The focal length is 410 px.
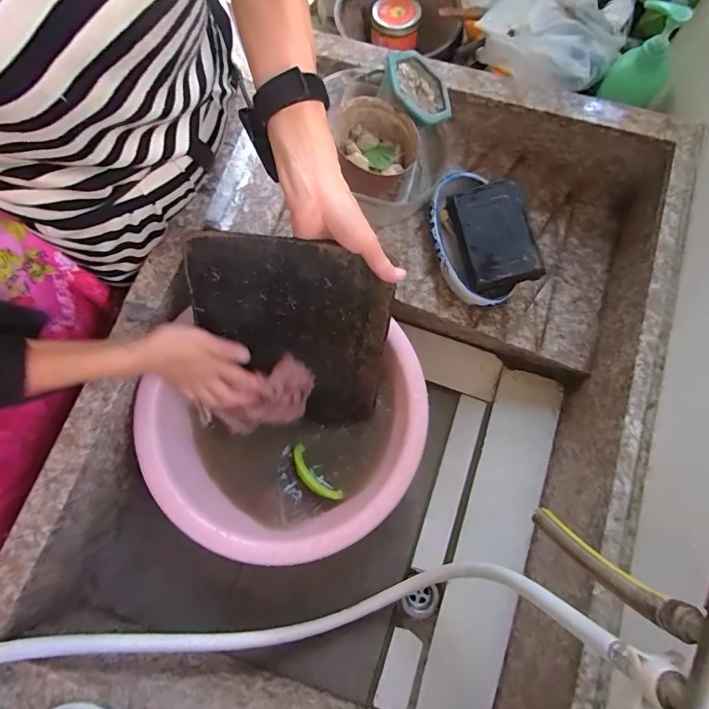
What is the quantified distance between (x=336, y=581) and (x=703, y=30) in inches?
34.44

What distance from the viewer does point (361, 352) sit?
0.48 m

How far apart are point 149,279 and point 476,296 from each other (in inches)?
15.74

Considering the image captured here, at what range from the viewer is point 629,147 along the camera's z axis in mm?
518

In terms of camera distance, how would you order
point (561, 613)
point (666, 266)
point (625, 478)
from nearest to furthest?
point (561, 613)
point (625, 478)
point (666, 266)

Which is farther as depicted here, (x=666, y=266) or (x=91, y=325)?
(x=91, y=325)

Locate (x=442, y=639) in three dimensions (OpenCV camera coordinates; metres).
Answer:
(0.118, 0.381, 0.543)

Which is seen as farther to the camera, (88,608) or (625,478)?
(88,608)

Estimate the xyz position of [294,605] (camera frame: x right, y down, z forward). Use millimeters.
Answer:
(-81, 336, 545)

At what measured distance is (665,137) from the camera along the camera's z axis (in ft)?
1.61

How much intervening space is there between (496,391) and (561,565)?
9.50 inches

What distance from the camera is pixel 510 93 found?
514mm

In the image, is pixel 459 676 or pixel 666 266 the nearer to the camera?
pixel 666 266

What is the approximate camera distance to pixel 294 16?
31.8cm

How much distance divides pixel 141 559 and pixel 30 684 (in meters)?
0.16

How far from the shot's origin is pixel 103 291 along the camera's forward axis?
50.7 cm

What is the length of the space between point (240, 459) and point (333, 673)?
0.30 metres

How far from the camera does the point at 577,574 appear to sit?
456mm

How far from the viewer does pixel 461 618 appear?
54.5 centimetres

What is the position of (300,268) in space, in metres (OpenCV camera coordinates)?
(-0.055, -0.088, 0.417)

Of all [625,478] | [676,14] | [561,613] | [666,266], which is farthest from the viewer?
[676,14]

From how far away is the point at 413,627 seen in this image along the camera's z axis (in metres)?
0.55

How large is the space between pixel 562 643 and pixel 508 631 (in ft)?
0.41
